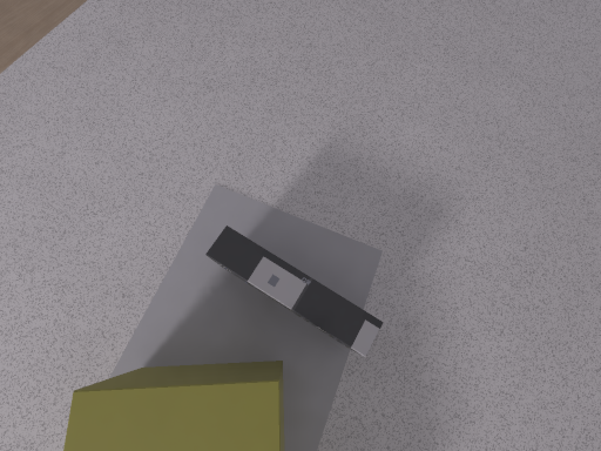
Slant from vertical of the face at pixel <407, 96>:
90°
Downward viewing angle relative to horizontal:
73°
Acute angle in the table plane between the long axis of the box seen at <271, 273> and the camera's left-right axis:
31°
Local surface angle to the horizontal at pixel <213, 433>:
0°
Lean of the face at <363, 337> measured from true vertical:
90°
